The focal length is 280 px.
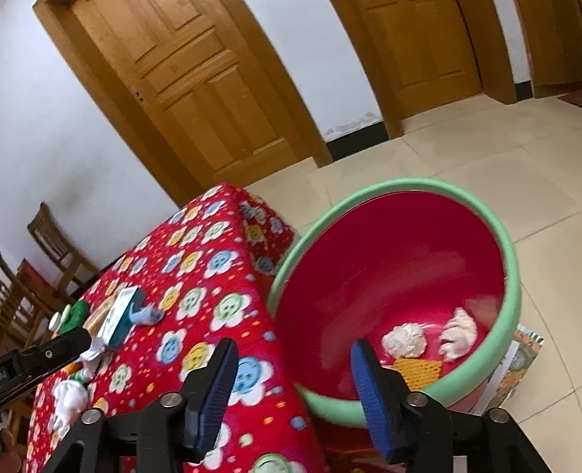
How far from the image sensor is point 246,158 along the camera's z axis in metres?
1.774

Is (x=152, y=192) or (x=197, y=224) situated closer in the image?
(x=197, y=224)

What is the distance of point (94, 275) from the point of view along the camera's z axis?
1.986m

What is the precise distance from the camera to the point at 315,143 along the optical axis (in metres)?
1.520

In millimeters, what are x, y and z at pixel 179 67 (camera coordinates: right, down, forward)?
(-646, -1015, 1372)

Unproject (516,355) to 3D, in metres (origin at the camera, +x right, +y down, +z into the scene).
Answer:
(0.334, 0.163, 0.293)

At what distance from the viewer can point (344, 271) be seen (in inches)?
13.99

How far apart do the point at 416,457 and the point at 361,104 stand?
1579 millimetres

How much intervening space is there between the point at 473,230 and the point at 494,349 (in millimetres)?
137

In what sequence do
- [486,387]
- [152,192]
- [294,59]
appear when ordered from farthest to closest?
[152,192]
[294,59]
[486,387]

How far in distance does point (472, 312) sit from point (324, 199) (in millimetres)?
1065

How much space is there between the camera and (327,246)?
0.337 m

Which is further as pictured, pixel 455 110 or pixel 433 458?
pixel 455 110

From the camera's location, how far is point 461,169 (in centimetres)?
106.8

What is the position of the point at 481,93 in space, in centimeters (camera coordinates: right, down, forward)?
(131.3, -106.0, 149.6)

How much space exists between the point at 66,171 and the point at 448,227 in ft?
6.928

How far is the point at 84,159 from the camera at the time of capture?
1.434 m

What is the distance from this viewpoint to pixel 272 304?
286 mm

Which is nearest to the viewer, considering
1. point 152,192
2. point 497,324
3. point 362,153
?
point 497,324

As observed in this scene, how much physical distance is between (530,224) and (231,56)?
1628mm

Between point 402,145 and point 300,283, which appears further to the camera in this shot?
point 402,145

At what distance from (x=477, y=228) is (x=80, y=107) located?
1907 mm

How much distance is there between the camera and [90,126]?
1.311 metres
